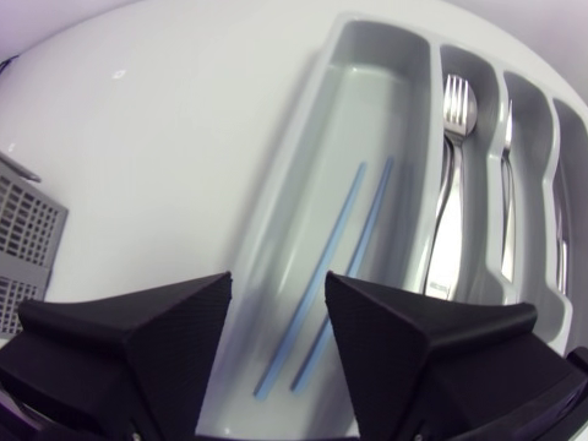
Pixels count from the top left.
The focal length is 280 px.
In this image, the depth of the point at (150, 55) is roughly 279 mm.
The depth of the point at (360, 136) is 210 mm.
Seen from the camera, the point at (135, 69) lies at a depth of 271 mm.
